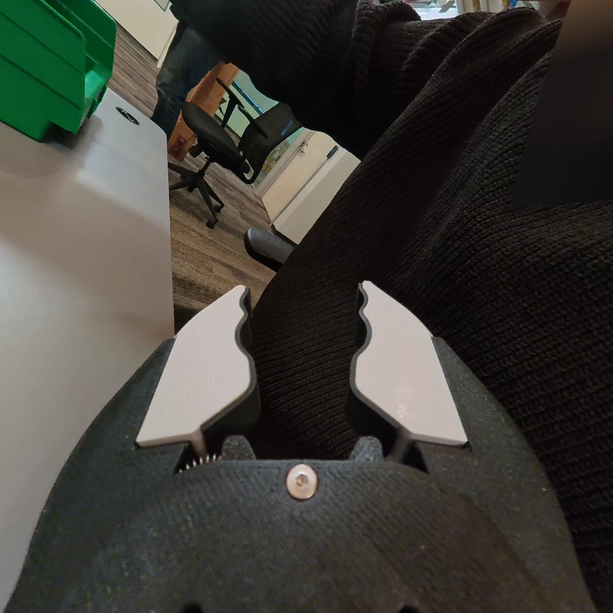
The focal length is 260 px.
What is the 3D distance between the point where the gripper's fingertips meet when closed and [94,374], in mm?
128

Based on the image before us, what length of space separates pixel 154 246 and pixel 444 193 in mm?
269

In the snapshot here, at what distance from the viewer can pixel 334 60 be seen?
23.9 cm

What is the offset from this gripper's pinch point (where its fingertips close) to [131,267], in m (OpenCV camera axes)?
(-0.147, -0.023, 0.073)

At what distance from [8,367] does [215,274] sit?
161.3 centimetres

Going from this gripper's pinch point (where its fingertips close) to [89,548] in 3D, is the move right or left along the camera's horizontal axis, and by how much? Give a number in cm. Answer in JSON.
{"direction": "left", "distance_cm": 3.7}

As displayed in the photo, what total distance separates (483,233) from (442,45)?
210 mm

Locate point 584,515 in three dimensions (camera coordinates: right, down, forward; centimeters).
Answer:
(13.5, 10.1, 12.5)

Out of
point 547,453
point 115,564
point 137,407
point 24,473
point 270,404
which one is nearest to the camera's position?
point 115,564

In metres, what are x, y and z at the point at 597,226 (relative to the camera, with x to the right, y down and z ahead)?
(0.161, -0.044, 0.142)

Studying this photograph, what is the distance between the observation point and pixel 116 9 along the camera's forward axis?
4.34m

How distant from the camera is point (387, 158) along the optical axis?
23.3cm

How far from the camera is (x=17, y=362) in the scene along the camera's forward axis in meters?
0.12

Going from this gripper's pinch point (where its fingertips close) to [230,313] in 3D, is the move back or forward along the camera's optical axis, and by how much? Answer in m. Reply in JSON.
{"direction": "back", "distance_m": 0.039}

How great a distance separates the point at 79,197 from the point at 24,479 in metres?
0.22

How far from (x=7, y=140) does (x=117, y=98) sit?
0.34 meters

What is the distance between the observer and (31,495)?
0.10 metres

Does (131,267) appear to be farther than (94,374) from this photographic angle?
Yes

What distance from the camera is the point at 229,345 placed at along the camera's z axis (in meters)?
0.09

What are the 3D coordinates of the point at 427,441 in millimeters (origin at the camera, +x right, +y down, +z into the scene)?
(28, 32, 60)

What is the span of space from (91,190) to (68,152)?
0.06 meters

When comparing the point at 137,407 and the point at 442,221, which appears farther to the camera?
the point at 442,221

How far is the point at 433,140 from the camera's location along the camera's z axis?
0.736ft

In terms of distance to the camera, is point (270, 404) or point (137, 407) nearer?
point (137, 407)

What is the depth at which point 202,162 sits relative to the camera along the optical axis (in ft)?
9.74

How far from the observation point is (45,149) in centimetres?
23.4

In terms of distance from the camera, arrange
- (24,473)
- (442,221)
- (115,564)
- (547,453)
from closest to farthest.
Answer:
1. (115,564)
2. (24,473)
3. (547,453)
4. (442,221)
